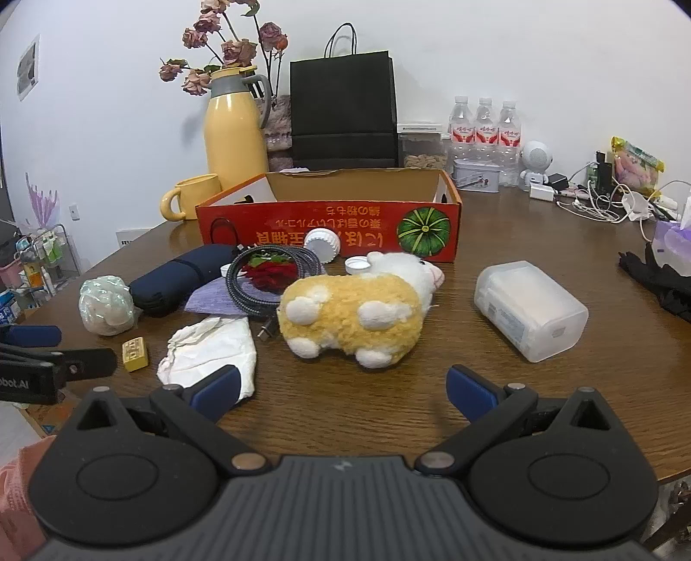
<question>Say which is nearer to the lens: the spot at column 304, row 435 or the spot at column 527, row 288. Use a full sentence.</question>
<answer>In the depth comparison of the spot at column 304, row 435 and the spot at column 527, row 288, the closer one is the spot at column 304, row 435.</answer>
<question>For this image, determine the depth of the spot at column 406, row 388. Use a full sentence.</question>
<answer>In this image, the depth of the spot at column 406, row 388 is roughly 202 mm.</answer>
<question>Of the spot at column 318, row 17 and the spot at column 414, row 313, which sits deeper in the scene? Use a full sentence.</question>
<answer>Between the spot at column 318, row 17 and the spot at column 414, row 313, the one lying at greater depth is the spot at column 318, row 17.</answer>
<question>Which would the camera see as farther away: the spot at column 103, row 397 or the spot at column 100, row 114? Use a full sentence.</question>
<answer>Looking at the spot at column 103, row 397 and the spot at column 100, row 114, the one further back is the spot at column 100, row 114.</answer>
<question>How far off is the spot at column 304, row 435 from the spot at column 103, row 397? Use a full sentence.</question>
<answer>The distance of the spot at column 103, row 397 from the spot at column 304, row 435 is about 128 mm.</answer>
